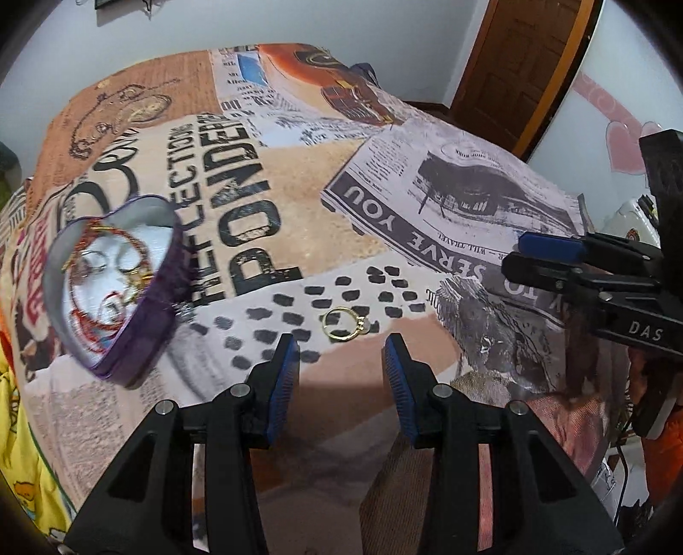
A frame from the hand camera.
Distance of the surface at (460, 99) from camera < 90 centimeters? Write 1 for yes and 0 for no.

0

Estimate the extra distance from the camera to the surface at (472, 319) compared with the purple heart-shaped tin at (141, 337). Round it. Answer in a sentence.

From the camera, the surface at (472, 319) is more distant than the purple heart-shaped tin at (141, 337) by 7 centimeters.

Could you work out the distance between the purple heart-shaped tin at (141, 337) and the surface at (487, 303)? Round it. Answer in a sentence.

The segment joining the purple heart-shaped tin at (141, 337) and the surface at (487, 303) has a length of 21 centimeters.

